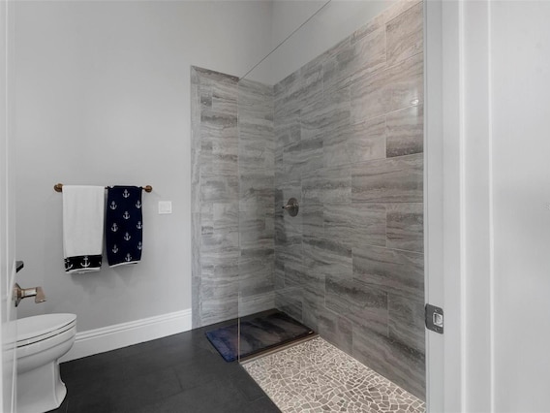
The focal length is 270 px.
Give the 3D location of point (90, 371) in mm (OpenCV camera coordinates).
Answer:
(-1264, 1128, 1854)

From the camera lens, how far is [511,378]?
544 millimetres

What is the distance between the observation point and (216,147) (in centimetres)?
261

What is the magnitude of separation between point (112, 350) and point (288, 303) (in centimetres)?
143

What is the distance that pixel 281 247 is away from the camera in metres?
2.41

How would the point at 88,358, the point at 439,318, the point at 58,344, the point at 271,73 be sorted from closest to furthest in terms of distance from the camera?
the point at 439,318 < the point at 58,344 < the point at 88,358 < the point at 271,73

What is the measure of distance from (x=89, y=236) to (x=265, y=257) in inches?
54.3

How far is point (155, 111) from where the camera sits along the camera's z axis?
7.65 ft

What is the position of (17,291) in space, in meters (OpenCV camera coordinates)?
(-0.62, 0.20, 0.65)

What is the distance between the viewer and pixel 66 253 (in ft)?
6.33

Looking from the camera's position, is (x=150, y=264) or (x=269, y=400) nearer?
(x=269, y=400)

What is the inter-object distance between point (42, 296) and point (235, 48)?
2.70 metres

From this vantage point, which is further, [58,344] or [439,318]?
[58,344]

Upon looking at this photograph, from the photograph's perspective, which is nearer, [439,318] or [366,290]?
[439,318]

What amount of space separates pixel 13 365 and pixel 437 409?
3.17ft

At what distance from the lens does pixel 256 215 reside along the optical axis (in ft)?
8.01

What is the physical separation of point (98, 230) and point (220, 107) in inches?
59.3

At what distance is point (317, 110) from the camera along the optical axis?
7.22 ft

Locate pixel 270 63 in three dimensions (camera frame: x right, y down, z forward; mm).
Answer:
(-42, -1287, 2473)

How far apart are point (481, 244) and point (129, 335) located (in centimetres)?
249

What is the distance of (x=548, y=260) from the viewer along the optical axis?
0.51 metres

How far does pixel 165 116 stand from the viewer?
2377mm

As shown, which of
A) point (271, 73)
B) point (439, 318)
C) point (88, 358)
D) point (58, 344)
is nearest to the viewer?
point (439, 318)
